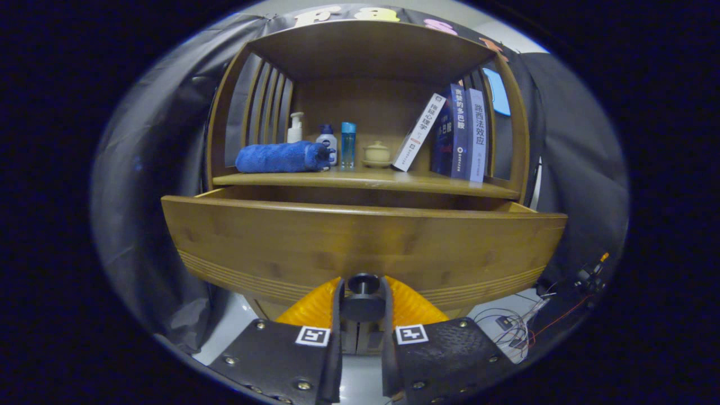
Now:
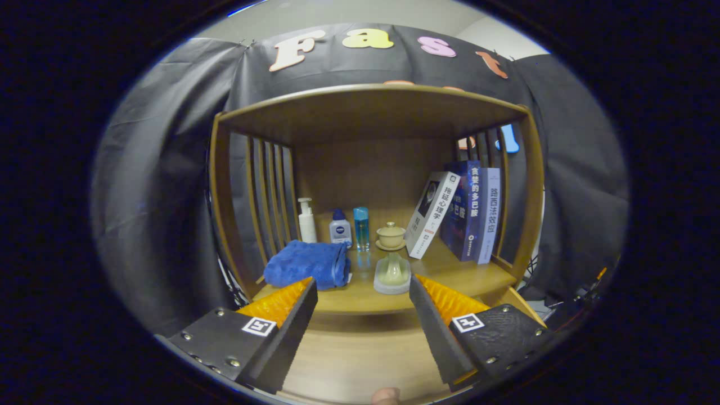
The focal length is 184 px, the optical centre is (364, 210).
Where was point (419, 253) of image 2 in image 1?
[404, 164]
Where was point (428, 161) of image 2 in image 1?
[420, 100]
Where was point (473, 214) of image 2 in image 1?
[460, 126]
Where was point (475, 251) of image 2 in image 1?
[465, 166]
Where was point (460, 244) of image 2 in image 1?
[449, 159]
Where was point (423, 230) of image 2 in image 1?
[409, 140]
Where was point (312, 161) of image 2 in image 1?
[312, 93]
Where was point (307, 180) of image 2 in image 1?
[304, 108]
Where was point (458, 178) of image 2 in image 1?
[443, 99]
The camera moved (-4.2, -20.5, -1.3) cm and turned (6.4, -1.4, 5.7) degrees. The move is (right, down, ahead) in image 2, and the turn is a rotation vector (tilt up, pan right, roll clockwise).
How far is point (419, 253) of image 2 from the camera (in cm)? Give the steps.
In image 1: (404, 164)
Lens distortion: too large to triangulate
Depth ≈ 43.6 cm
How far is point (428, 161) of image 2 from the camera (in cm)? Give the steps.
In image 1: (420, 100)
Lens distortion: too large to triangulate
Depth ≈ 55.4 cm
